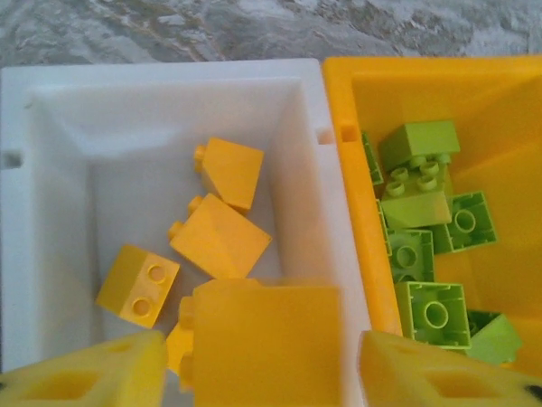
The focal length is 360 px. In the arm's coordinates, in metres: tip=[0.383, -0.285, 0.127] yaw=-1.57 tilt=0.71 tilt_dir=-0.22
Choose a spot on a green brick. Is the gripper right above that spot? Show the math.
Green brick: pixel (471, 228)
Spot straight below the gripper: (248, 341)
Offset right in the picture ≈ 0.134 m
Offset up in the picture ≈ 0.053 m
Picture right, in the arm's axes = (cos(yaw), sin(yaw)) = (cos(-1.57), sin(-1.57)) = (0.001, -1.000)
Picture up, in the arm's axes = (-sin(yaw), cos(yaw)) = (1.000, 0.001)
Move = offset right × picture right + offset up × picture up = 0.134 × (0.001, -1.000) + 0.053 × (1.000, 0.001) = (0.053, -0.134) m
Goal = tip + move = (0.383, -0.285) + (0.053, -0.134) = (0.436, -0.419) m
Length of the move = √(0.053² + (-0.134)²) = 0.144 m
Lined up (within 0.02 m)? 0.144 ≥ 0.02, so no
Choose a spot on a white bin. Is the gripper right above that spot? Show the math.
White bin: pixel (97, 140)
Spot straight below the gripper: (248, 341)
Offset right in the picture ≈ -0.067 m
Offset up in the picture ≈ 0.087 m
Picture right, in the arm's axes = (cos(yaw), sin(yaw)) = (cos(-1.57), sin(-1.57)) = (0.001, -1.000)
Picture up, in the arm's axes = (-sin(yaw), cos(yaw)) = (1.000, 0.001)
Move = offset right × picture right + offset up × picture up = -0.067 × (0.001, -1.000) + 0.087 × (1.000, 0.001) = (0.087, 0.067) m
Goal = tip + move = (0.383, -0.285) + (0.087, 0.067) = (0.470, -0.218) m
Length of the move = √(0.087² + 0.067²) = 0.110 m
Lined up (within 0.02 m)? 0.110 ≥ 0.02, so no
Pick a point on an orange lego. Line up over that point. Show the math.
Orange lego: pixel (141, 276)
Spot straight below the gripper: (248, 341)
Offset right in the picture ≈ -0.043 m
Offset up in the picture ≈ 0.025 m
Picture right, in the arm's axes = (cos(yaw), sin(yaw)) = (cos(-1.57), sin(-1.57)) = (0.001, -1.000)
Picture up, in the arm's axes = (-sin(yaw), cos(yaw)) = (1.000, 0.001)
Move = offset right × picture right + offset up × picture up = -0.043 × (0.001, -1.000) + 0.025 × (1.000, 0.001) = (0.025, 0.043) m
Goal = tip + move = (0.383, -0.285) + (0.025, 0.043) = (0.408, -0.242) m
Length of the move = √(0.025² + 0.043²) = 0.050 m
Lined up before the move (within 0.02 m)? 0.050 ≥ 0.02, so no
